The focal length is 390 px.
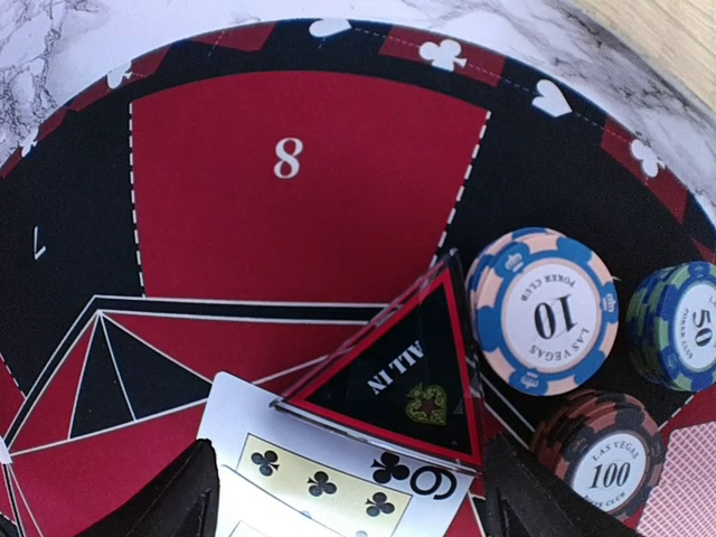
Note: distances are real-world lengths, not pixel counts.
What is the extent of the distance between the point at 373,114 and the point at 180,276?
0.271 ft

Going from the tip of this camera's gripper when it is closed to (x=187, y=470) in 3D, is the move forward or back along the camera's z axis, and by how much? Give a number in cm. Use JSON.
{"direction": "back", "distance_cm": 1.8}

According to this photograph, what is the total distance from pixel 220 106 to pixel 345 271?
0.242ft

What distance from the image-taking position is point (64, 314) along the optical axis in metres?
0.124

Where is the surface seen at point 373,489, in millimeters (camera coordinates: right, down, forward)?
(8, 70, 108)

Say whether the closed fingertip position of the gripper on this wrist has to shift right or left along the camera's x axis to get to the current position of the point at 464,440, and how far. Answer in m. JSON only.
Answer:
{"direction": "right", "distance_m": 0.033}

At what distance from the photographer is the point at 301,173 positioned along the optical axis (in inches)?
4.69

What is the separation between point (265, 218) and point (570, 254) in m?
0.089

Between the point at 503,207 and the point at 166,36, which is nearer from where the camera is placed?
the point at 503,207

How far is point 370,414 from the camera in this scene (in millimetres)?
107

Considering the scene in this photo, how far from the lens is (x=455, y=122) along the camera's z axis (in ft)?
0.380

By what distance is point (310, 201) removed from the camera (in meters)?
0.118

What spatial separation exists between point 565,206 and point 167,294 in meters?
0.134

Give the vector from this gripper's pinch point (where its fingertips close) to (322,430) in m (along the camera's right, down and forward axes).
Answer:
(-0.009, -0.002, 0.017)

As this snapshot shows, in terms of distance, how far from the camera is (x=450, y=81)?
0.386 ft

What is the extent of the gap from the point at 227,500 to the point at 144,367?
54 mm

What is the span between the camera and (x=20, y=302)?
5.02 inches

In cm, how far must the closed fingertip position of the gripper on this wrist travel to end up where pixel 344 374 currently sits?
2.5

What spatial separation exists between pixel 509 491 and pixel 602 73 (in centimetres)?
14.7

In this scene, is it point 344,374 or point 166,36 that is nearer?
point 344,374

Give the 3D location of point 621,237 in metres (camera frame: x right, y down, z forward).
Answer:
(0.091, -0.009, 0.107)

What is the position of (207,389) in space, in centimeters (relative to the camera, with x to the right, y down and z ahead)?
(-4.6, 4.0, 11.6)

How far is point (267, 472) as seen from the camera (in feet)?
0.365

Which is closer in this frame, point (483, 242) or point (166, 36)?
point (483, 242)

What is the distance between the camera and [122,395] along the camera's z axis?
0.389ft
